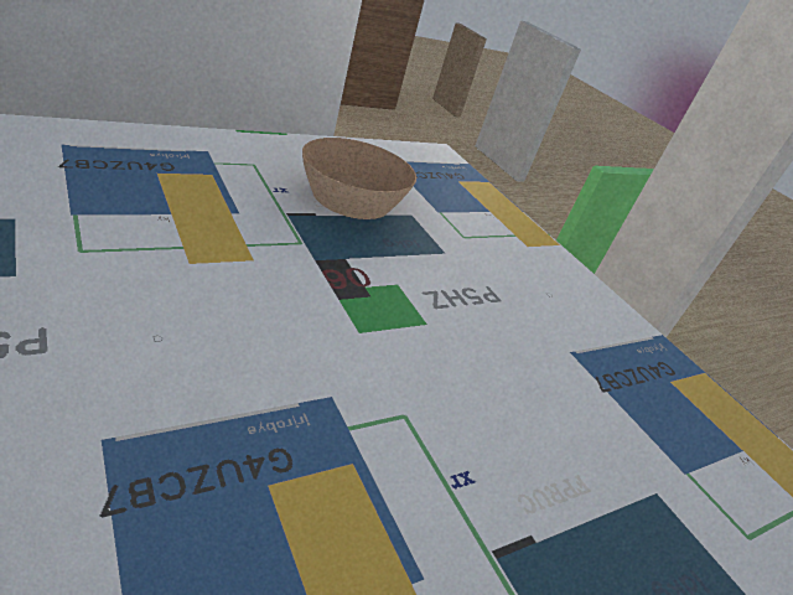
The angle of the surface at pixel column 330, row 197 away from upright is 26°.
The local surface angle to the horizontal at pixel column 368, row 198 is 70°.
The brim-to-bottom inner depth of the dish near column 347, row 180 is 0.03 m.
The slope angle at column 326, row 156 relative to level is 66°.
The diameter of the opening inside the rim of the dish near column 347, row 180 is 0.11 m.
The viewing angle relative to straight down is 55°.
